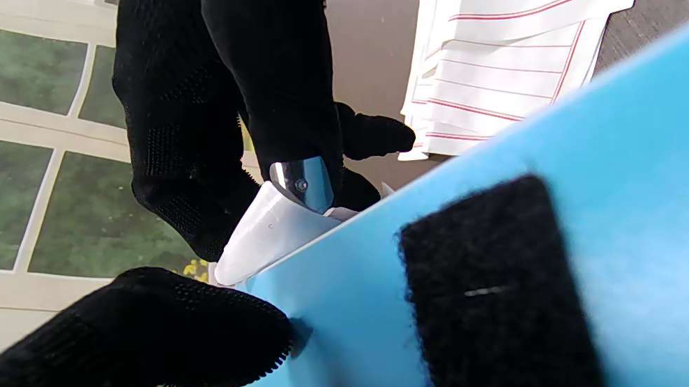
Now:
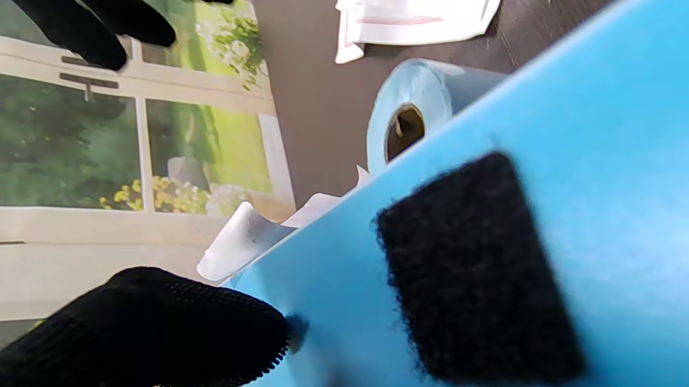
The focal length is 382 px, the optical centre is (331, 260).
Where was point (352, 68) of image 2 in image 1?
[413, 166]
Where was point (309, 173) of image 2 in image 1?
hidden
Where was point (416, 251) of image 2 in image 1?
on the gripper
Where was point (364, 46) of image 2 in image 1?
[429, 154]
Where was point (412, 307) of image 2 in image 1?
on the gripper
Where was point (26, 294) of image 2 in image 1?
hidden
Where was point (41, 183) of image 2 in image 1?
[122, 256]
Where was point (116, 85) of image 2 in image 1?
hidden
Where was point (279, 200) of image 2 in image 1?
hidden
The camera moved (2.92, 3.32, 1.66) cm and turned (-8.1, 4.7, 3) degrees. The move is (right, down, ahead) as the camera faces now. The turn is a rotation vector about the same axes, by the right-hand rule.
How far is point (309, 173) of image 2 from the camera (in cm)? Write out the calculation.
In image 1: hidden, so can't triangulate
Estimated depth ≈ 52.9 cm
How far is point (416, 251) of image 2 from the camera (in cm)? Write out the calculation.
In image 1: it moves with the camera, so can't triangulate
Estimated depth ≈ 6.3 cm
